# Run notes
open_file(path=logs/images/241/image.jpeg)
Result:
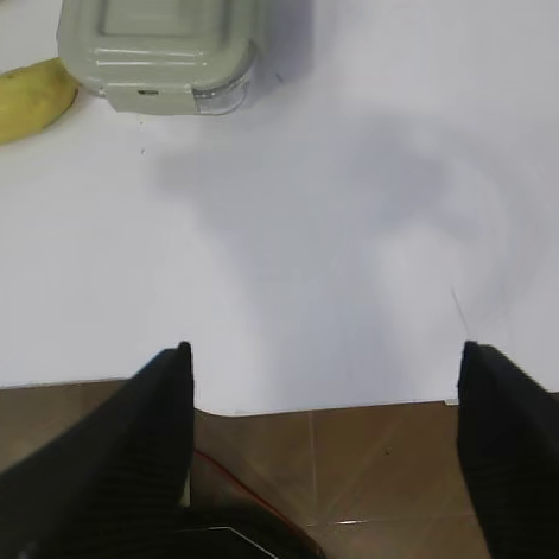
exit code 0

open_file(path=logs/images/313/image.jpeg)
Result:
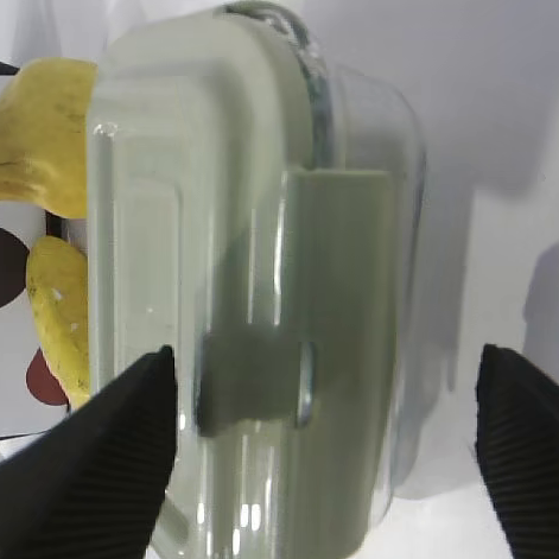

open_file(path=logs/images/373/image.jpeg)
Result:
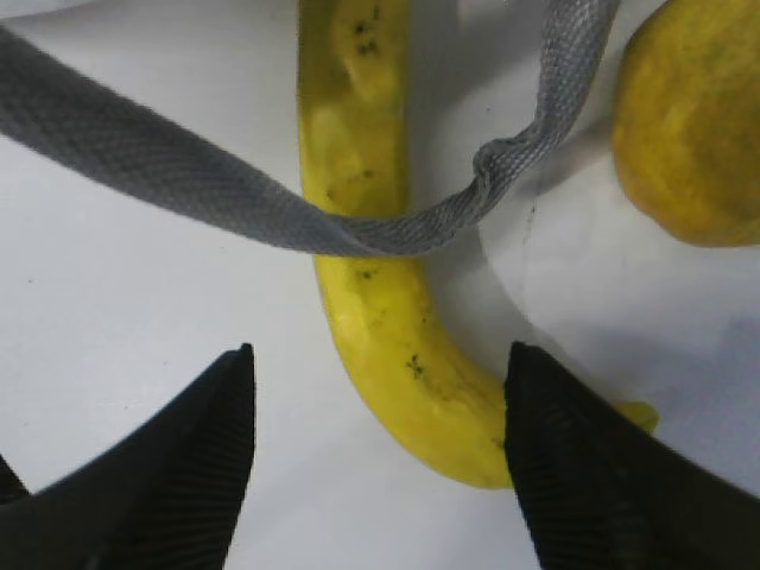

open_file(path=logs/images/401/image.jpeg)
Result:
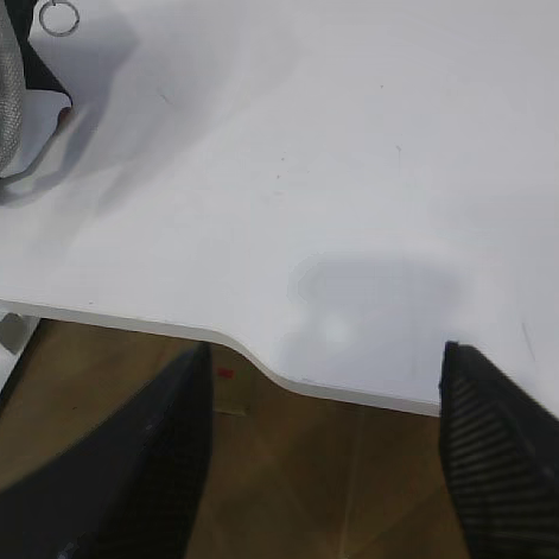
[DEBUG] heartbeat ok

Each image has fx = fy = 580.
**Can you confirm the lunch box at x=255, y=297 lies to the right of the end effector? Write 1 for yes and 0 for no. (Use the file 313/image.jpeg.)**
0

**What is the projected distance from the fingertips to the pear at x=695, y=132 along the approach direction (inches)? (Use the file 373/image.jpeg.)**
Approximately 1.8 inches

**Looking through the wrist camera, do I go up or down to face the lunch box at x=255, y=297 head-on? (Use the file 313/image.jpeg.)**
Up

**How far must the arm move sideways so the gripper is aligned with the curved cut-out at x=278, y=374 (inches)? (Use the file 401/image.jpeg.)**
Left: 0.9 inches

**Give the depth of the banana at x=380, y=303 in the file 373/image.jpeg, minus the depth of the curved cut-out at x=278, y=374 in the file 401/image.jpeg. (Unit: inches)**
-6.7 inches

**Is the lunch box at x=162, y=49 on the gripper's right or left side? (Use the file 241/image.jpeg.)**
Left

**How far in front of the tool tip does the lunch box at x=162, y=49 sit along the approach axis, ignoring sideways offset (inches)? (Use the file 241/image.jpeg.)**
Approximately 8.5 inches

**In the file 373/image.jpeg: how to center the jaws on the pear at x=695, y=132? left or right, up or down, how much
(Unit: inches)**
Right: 3.2 inches, up: 1.7 inches

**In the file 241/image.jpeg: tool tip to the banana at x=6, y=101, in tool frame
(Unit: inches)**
Left: 6.6 inches, up: 0.8 inches, forward: 9.2 inches

